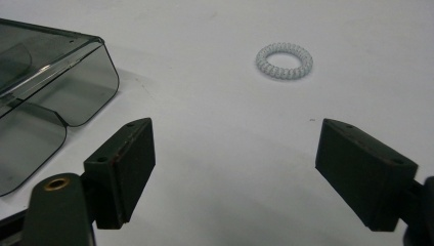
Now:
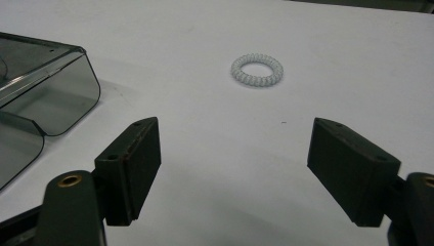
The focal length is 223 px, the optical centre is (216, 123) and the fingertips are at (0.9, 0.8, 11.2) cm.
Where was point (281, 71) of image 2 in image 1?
[310, 62]
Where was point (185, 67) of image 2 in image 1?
[207, 57]
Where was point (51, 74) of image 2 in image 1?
[72, 65]
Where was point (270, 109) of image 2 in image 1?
[297, 104]
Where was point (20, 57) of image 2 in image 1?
[43, 48]
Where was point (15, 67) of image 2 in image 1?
[39, 57]
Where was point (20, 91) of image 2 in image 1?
[45, 82]
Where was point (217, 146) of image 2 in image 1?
[239, 142]
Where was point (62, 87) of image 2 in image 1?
[83, 77]
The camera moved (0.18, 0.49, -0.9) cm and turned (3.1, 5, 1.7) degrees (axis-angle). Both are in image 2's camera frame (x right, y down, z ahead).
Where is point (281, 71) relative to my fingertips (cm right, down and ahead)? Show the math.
Match in image 1: (310, 62)
Lens distortion: small
Without the rotation = (310, 62) rotated by (-3.1, -5, -1.7) degrees = (285, 74)
Parallax in x = 285 - 281 = 4 px, too small to triangulate
Estimated depth ~ 22.5 cm
Right of the camera = (x - centre x) * depth / focal length = (281 - 216) * 22.5 / 223 = 6.6 cm
Down from the camera = (y - centre y) * depth / focal length = (71 - 123) * 22.5 / 223 = -5.2 cm
Offset = (right, down, depth) - fingertips = (6.6, -5.2, 22.5) - (0.9, 0.8, 11.2) = (5.7, -6.0, 11.3) cm
Is that point where the fingertips would close? no
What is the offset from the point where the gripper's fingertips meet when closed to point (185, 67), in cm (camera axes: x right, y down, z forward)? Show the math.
Match in image 1: (207, 57)
Lens distortion: small
Without the rotation = (207, 57) rotated by (-3.1, -5, -1.7) degrees = (186, 70)
Parallax in y = 70 - 67 = 3 px, too small to triangulate
Estimated depth ~ 24.0 cm
Right of the camera = (x - centre x) * depth / focal length = (185 - 216) * 24.0 / 223 = -3.3 cm
Down from the camera = (y - centre y) * depth / focal length = (67 - 123) * 24.0 / 223 = -6.0 cm
Offset = (right, down, depth) - fingertips = (-3.3, -6.0, 24.0) - (0.9, 0.8, 11.2) = (-4.2, -6.8, 12.8) cm
Is that point where the fingertips would close? no
